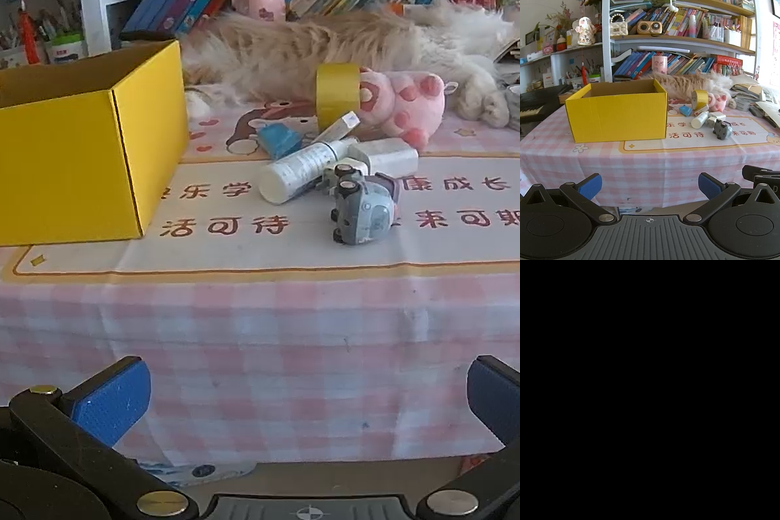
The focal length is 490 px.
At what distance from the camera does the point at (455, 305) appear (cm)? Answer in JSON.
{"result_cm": 27.9}
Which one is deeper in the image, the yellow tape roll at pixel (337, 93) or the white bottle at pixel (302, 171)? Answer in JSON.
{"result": "yellow tape roll"}
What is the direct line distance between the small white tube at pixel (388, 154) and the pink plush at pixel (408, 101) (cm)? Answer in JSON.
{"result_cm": 8.6}
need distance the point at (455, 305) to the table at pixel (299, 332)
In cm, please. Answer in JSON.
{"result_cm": 9.7}
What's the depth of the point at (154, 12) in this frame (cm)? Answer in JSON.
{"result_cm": 81.5}
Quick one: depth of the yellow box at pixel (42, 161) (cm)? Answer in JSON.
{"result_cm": 33.1}
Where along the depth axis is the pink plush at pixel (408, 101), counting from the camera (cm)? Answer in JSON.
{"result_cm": 45.0}
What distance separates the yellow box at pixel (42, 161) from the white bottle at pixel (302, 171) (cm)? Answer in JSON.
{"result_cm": 20.3}
